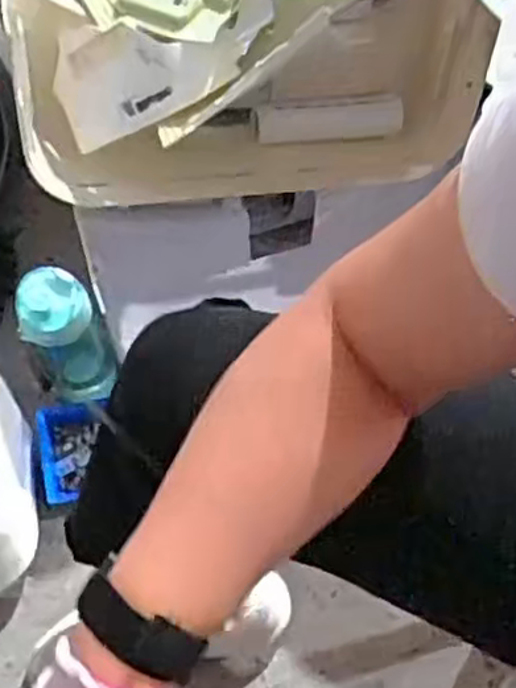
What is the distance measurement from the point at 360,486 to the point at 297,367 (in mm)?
73

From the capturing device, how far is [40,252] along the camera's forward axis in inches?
41.36

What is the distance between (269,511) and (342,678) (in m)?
0.600

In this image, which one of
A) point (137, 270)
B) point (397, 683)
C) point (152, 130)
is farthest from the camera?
point (137, 270)

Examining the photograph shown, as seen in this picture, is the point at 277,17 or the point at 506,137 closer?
the point at 506,137

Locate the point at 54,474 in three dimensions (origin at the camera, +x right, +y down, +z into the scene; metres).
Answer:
(-0.224, 0.144, 0.936)

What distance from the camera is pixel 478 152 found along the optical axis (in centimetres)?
31.7

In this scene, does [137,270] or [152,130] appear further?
[137,270]

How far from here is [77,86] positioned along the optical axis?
83.3 centimetres

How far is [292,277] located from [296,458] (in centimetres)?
69.1

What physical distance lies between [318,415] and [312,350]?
0.032 meters

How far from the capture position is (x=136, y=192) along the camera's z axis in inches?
34.21

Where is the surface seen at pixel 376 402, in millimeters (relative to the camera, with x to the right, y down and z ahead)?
(57, 28, 401)

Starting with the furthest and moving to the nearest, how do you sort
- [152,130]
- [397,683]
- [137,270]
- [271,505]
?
[137,270], [397,683], [152,130], [271,505]

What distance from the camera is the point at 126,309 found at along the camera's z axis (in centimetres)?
105.3

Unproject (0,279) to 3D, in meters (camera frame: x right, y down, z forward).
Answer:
(-0.296, -0.074, 0.984)

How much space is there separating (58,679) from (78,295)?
0.484 meters

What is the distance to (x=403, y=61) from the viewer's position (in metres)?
0.916

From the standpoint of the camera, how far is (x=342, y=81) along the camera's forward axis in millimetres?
928

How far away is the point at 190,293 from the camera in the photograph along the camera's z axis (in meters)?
1.073

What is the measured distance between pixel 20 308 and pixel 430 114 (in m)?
0.493

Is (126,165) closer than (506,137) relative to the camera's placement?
No

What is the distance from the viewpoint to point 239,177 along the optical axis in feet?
2.912
